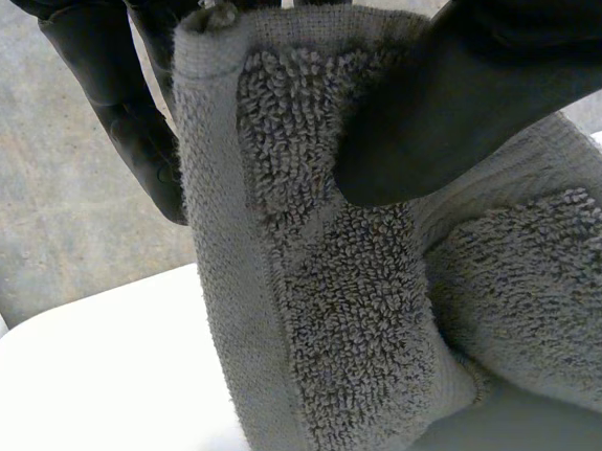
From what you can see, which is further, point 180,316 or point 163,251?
point 163,251

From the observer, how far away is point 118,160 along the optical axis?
1.844 feet

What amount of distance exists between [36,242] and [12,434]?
0.992 feet

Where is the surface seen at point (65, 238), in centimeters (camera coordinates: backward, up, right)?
(-56.9, -1.7, -32.5)

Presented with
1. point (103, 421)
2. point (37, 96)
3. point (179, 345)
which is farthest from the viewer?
point (37, 96)

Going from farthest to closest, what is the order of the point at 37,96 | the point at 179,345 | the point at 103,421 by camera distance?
the point at 37,96 > the point at 179,345 > the point at 103,421

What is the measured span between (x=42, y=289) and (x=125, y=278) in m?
0.11

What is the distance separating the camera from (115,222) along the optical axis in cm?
58.0

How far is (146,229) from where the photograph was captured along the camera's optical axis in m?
0.59

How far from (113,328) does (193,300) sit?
0.09 m

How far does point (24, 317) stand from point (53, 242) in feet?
0.38

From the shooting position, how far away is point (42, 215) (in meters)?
0.56

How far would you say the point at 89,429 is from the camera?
1.011 ft

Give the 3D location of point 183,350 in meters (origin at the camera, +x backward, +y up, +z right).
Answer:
(-0.374, -0.113, -0.106)

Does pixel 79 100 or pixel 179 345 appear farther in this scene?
pixel 79 100

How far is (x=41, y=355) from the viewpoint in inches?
17.75

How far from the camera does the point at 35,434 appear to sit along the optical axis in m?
0.32

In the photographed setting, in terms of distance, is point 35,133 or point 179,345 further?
point 35,133

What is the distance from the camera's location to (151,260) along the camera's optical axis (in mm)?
604

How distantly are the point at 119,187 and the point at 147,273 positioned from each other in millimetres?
131

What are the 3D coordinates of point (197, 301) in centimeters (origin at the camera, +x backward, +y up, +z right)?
(-46.8, -8.7, -11.7)

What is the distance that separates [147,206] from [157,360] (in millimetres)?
275

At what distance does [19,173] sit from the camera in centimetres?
53.7
